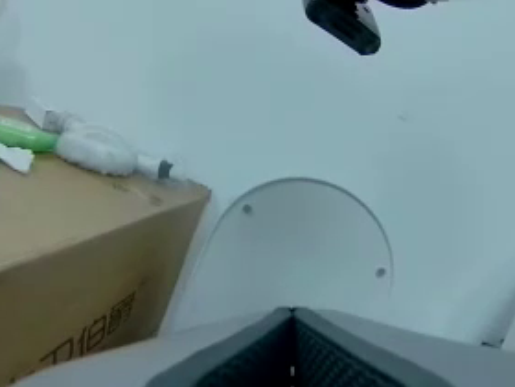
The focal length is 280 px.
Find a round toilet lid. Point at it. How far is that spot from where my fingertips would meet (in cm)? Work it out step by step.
Where the fingertips would meet: at (306, 301), depth ~ 11.0 cm
Round toilet lid: at (295, 244), depth ~ 48.0 cm
Forward = object depth - fingertip depth = 48.0 - 11.0 = 37.0 cm
Right of the fingertips ~ 0.6 cm
Down from the fingertips ~ 7.1 cm
Straight-line distance = sqrt(forward**2 + right**2 + down**2) = sqrt(37.0**2 + 0.6**2 + 7.1**2) = 37.7 cm
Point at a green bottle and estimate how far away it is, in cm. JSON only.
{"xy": [41, 140], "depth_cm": 44.1}
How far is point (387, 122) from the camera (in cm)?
68.0
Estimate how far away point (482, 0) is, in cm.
64.1
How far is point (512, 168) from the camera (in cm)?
66.0
